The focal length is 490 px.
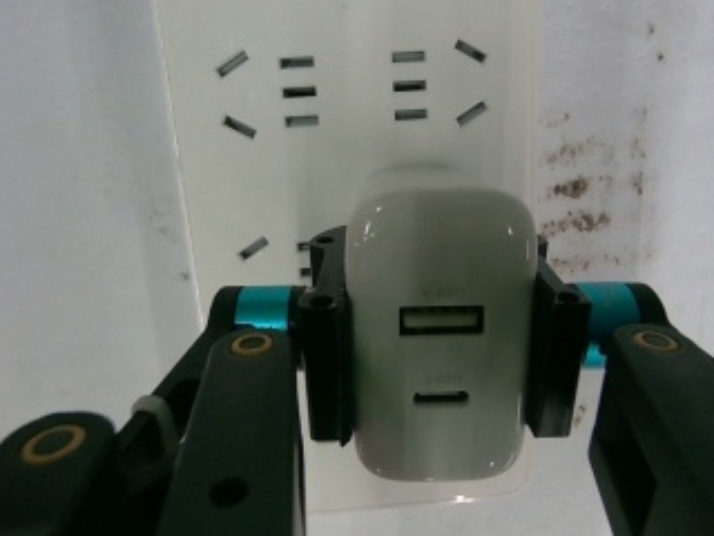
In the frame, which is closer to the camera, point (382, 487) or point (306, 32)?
point (306, 32)

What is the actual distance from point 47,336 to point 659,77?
0.20 metres

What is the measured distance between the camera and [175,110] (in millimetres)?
111

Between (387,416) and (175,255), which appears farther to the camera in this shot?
(175,255)

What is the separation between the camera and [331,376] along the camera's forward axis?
84 millimetres

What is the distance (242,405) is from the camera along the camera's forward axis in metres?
0.06

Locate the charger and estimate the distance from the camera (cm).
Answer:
(436, 345), 8.7 cm

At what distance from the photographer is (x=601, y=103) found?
5.48 inches

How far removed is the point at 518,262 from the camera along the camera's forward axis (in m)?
0.08

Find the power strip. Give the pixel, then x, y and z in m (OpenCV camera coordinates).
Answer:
(351,135), at (-0.001, -0.031, 0.113)

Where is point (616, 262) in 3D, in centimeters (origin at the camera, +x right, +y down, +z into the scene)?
(8.3, -0.2, 15.0)

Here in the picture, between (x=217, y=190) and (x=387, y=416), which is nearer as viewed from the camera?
(x=387, y=416)

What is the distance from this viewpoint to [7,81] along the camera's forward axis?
136 mm

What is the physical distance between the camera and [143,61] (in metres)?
0.14

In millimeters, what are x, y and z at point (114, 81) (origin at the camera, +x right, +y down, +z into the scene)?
(-67, -52, 136)

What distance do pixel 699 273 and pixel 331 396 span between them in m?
0.13

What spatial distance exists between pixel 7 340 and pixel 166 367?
48mm

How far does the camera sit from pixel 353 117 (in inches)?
4.41

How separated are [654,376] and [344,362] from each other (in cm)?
4.8
